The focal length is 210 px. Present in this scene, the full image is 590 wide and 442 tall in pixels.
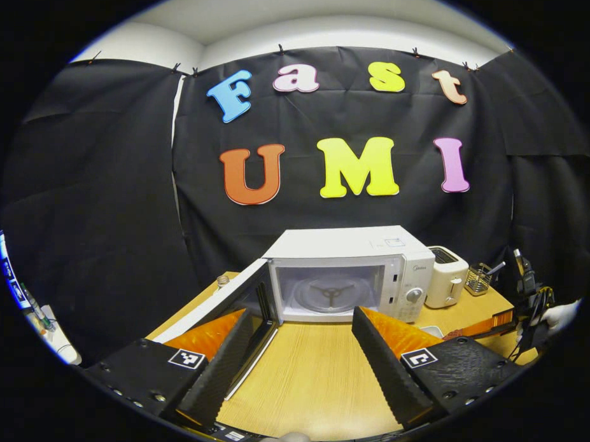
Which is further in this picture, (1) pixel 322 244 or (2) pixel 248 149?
(2) pixel 248 149

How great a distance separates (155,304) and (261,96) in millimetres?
1276

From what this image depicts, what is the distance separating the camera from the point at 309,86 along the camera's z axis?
787 mm

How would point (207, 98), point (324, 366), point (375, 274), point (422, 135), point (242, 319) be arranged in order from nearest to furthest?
point (242, 319) → point (324, 366) → point (375, 274) → point (422, 135) → point (207, 98)

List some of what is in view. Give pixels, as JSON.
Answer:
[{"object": "white microwave", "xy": [347, 270]}]

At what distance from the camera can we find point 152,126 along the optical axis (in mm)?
707

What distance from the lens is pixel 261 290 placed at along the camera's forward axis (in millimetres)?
437

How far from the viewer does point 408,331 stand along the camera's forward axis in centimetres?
9.4

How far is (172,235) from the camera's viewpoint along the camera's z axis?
0.875m

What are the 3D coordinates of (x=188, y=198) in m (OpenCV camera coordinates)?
(-0.531, -0.129, 0.911)

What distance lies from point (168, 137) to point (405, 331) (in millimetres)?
1157

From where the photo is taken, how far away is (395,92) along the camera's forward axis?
28.36 inches

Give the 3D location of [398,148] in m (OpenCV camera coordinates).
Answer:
(0.463, -0.375, 0.777)

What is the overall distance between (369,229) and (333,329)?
1.189 ft

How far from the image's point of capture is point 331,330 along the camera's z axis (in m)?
0.461

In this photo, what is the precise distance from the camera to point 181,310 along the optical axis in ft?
1.820

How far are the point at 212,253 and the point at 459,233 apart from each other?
124.4 cm

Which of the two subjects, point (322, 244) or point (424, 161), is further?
point (424, 161)
